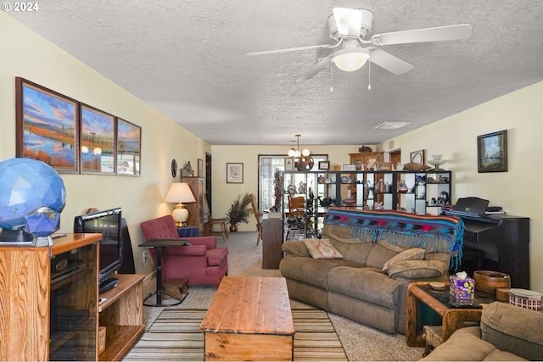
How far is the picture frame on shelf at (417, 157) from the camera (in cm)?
600.8
